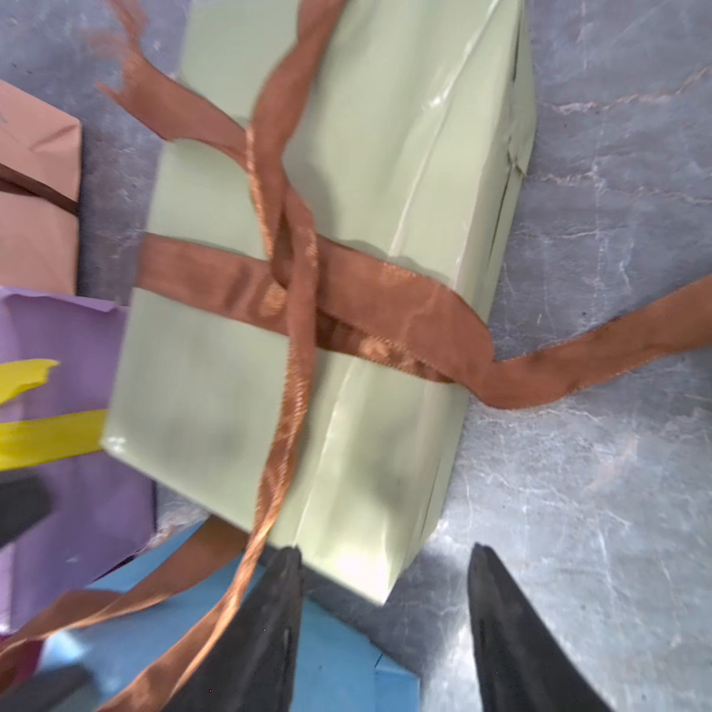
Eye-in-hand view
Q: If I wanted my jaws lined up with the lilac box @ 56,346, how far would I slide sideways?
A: 15.5 cm to the left
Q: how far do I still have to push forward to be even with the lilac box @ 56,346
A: 10.5 cm
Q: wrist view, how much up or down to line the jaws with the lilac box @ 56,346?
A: 0.3 cm up
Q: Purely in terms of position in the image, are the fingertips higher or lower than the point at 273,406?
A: lower
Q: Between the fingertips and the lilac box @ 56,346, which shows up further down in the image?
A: the fingertips
